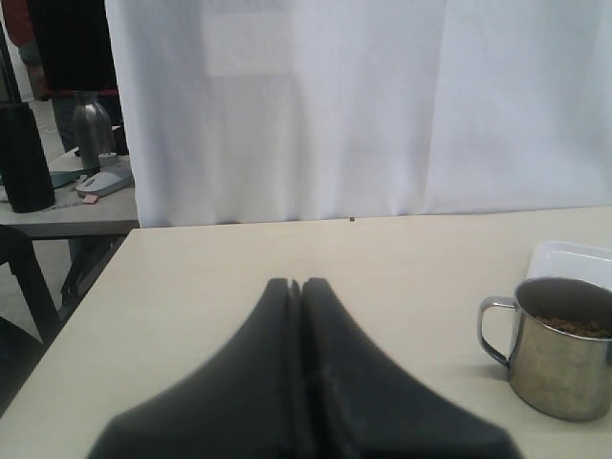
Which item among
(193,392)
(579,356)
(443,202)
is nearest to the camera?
(193,392)

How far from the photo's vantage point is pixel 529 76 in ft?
2.006

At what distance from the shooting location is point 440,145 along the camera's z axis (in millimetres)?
642

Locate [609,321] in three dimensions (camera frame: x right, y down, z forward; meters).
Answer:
(0.225, 0.084, 0.351)

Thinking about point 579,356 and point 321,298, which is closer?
point 321,298

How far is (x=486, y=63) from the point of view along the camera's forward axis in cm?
60.2

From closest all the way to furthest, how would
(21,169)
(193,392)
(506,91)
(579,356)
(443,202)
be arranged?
1. (193,392)
2. (579,356)
3. (506,91)
4. (443,202)
5. (21,169)

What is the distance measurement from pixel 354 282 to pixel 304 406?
43.9 centimetres

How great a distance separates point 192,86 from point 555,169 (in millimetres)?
508

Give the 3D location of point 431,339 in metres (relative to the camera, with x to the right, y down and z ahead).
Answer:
(0.118, 0.122, 0.437)

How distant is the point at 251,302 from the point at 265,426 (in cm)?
45.4

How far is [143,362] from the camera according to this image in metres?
0.421

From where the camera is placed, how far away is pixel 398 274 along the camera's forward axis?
541 millimetres

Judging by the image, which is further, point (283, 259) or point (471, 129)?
point (471, 129)

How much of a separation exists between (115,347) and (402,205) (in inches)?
16.50

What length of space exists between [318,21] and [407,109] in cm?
16.0

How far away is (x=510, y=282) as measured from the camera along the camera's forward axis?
1.702ft

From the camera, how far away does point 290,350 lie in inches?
3.26

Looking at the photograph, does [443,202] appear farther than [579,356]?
Yes

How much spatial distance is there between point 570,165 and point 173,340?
571mm

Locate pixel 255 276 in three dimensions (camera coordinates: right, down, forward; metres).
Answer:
(-0.056, 0.080, 0.548)

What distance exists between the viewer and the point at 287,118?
2.030ft

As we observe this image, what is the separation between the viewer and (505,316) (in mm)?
466
